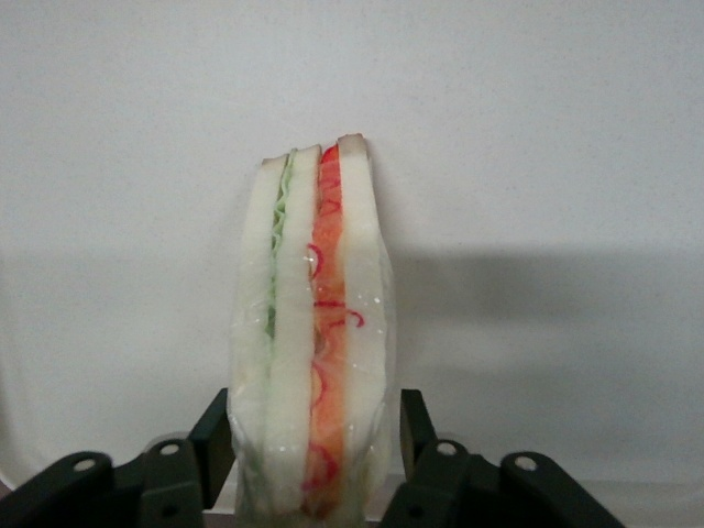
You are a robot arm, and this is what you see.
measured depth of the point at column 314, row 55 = 18.1 centimetres
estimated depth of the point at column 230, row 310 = 20.7 centimetres
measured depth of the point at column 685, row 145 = 17.4 centimetres
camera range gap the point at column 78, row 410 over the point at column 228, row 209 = 3.0 centimetres
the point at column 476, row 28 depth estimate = 17.3 centimetres
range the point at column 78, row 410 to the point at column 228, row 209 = 14.0 centimetres
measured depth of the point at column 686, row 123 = 17.3 centimetres
